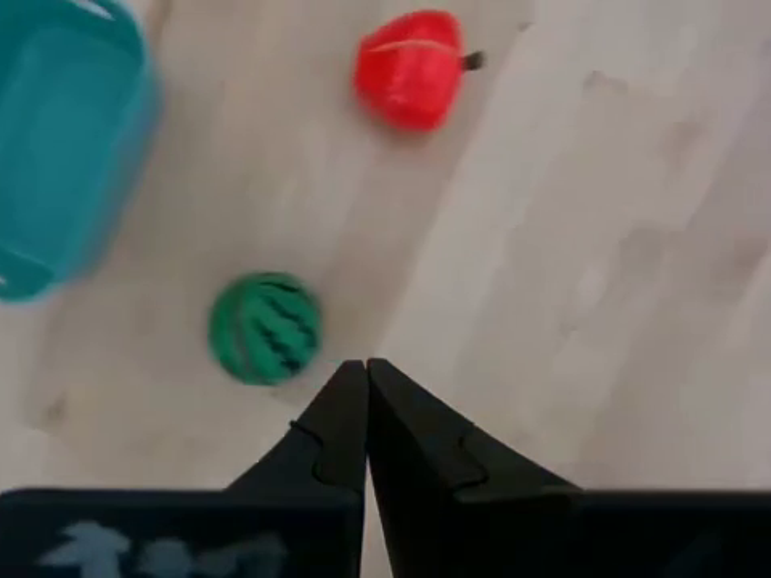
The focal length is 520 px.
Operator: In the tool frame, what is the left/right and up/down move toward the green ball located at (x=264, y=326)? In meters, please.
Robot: Left: 0.034 m / down: 0.051 m
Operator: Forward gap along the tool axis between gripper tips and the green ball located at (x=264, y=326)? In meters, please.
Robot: 0.140 m
